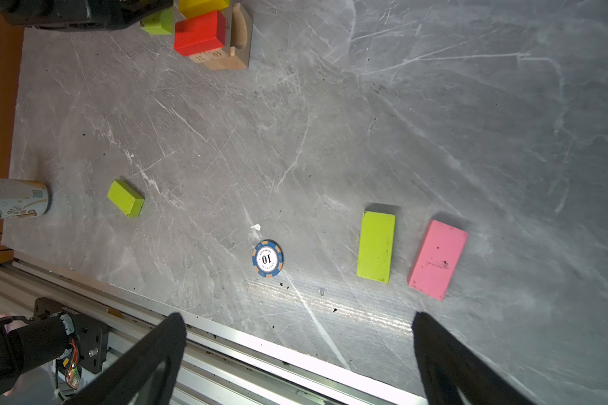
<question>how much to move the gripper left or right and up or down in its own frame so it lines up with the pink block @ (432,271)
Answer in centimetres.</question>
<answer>right by 11.9 cm and down by 6.0 cm</answer>
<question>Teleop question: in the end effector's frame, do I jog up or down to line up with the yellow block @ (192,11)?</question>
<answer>up</answer>
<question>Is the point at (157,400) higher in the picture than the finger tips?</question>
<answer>no</answer>
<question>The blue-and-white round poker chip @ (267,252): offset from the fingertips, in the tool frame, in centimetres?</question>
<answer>left by 3.3 cm, down by 9.4 cm and forward by 15.2 cm</answer>
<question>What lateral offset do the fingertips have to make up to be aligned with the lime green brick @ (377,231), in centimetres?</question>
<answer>right by 7.8 cm</answer>
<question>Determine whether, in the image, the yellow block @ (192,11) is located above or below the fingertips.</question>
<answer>above</answer>
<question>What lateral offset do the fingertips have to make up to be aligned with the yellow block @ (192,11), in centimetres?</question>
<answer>left by 11.5 cm</answer>
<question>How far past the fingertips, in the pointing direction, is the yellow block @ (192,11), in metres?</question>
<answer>approximately 0.260 m</answer>
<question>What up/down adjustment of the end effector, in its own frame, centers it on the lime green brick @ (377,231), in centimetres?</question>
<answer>down by 4.2 cm</answer>
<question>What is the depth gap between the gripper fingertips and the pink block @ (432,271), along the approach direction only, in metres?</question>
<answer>approximately 0.088 m</answer>
